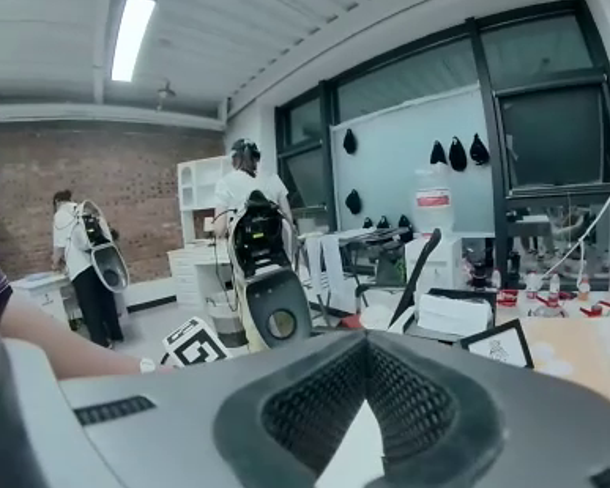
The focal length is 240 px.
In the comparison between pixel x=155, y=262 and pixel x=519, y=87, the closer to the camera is pixel x=519, y=87.
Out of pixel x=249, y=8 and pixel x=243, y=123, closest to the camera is pixel x=249, y=8.
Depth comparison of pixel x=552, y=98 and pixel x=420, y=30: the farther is pixel x=420, y=30.
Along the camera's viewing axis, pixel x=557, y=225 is 3.6ft out.
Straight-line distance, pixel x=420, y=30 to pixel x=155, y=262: 14.2ft.
